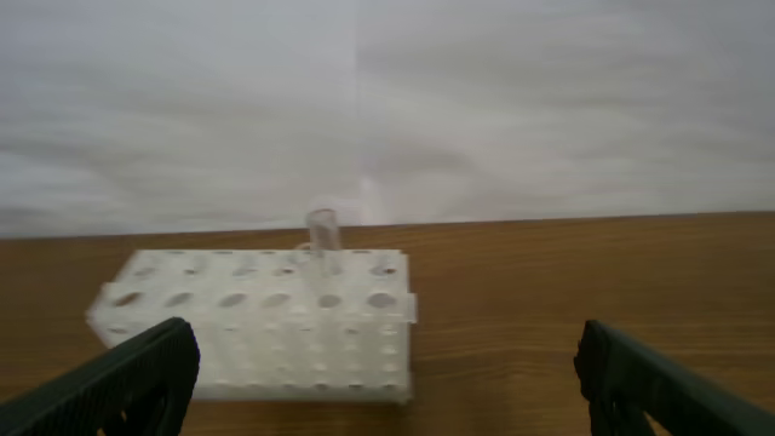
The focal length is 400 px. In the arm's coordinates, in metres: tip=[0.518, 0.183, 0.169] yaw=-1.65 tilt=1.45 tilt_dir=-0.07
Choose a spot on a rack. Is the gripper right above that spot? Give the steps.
Rack: at (260, 321)
Spot straight below the gripper: below the image
Error right in the image ≈ -0.079 m
Error up in the image ≈ 0.092 m
Image right, in the arm's axes = (cos(yaw), sin(yaw)) = (cos(-1.65), sin(-1.65)) = (-0.079, -0.997)
Image up, in the arm's axes = (-sin(yaw), cos(yaw)) = (0.997, -0.079)
Move = error right × image right + error up × image up = -0.079 × (-0.079, -0.997) + 0.092 × (0.997, -0.079) = (0.098, 0.071) m
Goal = tip + move = (0.518, 0.183) + (0.098, 0.071) = (0.616, 0.254) m
Length of the move = √(0.098² + 0.071²) = 0.121 m
Lined up (within 0.02 m)? 0.121 ≥ 0.02, so no
